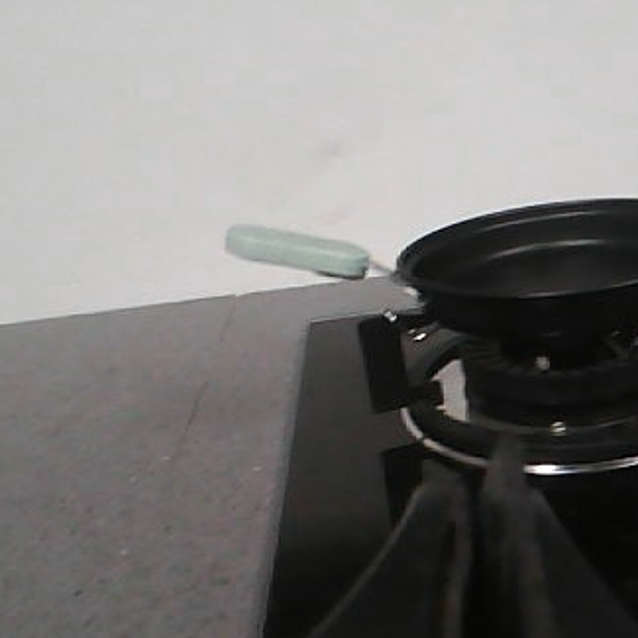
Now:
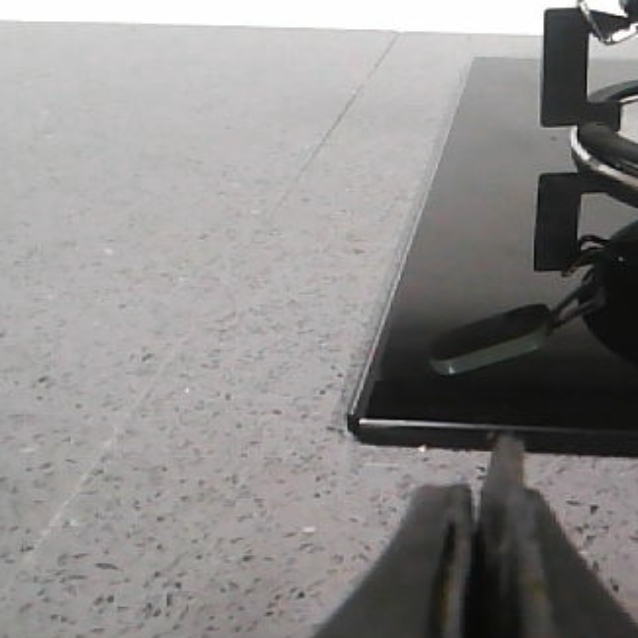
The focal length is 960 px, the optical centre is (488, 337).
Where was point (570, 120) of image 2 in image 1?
[398, 403]
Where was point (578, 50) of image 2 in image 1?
[392, 349]
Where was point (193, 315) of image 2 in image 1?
out of view
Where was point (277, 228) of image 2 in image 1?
[147, 569]
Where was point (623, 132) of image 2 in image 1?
[446, 405]
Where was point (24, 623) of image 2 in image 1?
out of view
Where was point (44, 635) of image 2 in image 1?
out of view
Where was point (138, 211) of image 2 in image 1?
[11, 573]
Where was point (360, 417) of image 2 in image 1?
out of view
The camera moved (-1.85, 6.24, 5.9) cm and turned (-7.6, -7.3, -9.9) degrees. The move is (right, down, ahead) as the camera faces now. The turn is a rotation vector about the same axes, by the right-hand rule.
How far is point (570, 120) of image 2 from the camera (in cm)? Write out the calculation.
In image 1: (398, 403)
Lens distortion: small
With the camera's turn undone = (398, 403) rotated by (7.6, 7.3, 9.9) degrees = (521, 270)
Parallax in y = 270 - 120 = 150 px
Pixels from centre = 270 - 337 = -67 px
Depth = (focal length * move down - pixels from centre * move ahead) / parallax = (960 * 6.24 - (-67) * 5.9) / 150 = (5990.4 - (-395.3)) / 150 = 6385.7 / 150 = 42.6 cm
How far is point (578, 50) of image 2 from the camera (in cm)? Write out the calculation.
In image 1: (392, 349)
Lens distortion: small
With the camera's turn undone = (392, 349) rotated by (7.6, 7.3, 9.9) degrees = (524, 216)
Parallax in y = 216 - 50 = 166 px
Pixels from centre = 216 - 337 = -121 px
Depth = (focal length * move down - pixels from centre * move ahead) / parallax = (960 * 6.24 - (-121) * 5.9) / 166 = (5990.4 - (-713.9)) / 166 = 6704.3 / 166 = 40.4 cm
